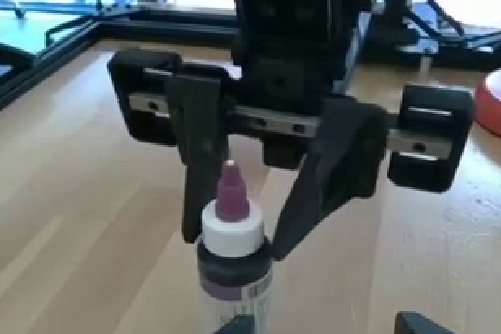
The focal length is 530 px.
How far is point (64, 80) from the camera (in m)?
0.59
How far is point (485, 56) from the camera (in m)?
0.60
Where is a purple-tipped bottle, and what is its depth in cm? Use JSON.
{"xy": [233, 248], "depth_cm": 22.2}
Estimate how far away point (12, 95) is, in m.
0.55
